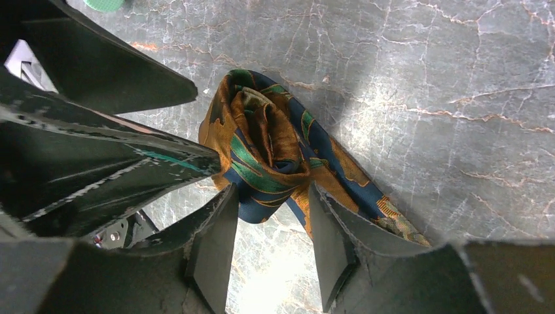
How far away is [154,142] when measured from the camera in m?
0.119

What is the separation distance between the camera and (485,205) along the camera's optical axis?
129mm

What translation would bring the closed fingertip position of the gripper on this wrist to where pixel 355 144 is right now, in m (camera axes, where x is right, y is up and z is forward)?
(0.047, 0.025, 0.012)

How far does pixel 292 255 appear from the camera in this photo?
0.648 feet

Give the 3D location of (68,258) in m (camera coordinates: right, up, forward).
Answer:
(-0.025, -0.012, 0.034)

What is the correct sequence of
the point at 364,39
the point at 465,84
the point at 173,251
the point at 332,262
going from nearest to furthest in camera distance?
the point at 173,251
the point at 332,262
the point at 465,84
the point at 364,39

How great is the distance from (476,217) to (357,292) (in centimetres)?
9.9

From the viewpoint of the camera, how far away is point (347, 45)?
0.518ft

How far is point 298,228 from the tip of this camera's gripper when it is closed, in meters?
0.055

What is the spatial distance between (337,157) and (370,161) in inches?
0.72

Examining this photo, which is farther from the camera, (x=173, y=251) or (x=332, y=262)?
(x=332, y=262)

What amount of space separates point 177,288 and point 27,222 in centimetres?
8.3

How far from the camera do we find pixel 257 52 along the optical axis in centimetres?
19.5

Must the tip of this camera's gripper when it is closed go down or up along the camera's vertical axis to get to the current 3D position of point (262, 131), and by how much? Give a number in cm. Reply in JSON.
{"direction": "up", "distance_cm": 3.1}

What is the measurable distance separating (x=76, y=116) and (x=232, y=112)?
72mm

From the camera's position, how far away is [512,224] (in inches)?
4.89

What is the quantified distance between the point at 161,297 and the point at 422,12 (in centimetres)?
15.7

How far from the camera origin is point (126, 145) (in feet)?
0.377

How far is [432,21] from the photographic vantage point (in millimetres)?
133

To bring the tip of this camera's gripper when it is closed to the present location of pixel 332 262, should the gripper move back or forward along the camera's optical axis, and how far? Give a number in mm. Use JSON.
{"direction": "back", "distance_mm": 54}

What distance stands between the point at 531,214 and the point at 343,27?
12.6 centimetres

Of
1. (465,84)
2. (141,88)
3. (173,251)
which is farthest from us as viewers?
(141,88)

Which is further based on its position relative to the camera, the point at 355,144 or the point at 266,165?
the point at 355,144

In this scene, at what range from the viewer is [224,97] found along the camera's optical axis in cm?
15.4

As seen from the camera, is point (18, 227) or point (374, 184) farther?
point (374, 184)

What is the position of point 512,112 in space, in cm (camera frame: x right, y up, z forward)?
(10.1, 1.9, 12.0)

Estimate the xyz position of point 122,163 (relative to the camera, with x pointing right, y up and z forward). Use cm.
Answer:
(-6.6, -0.3, 12.1)
